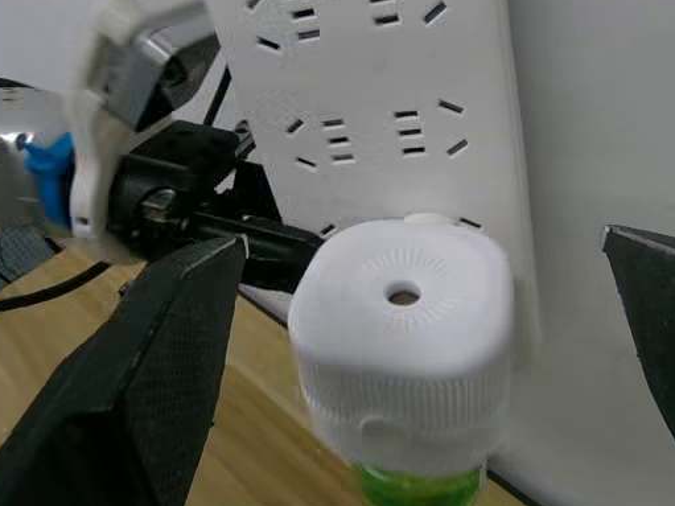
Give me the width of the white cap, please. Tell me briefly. roughly 0.05m
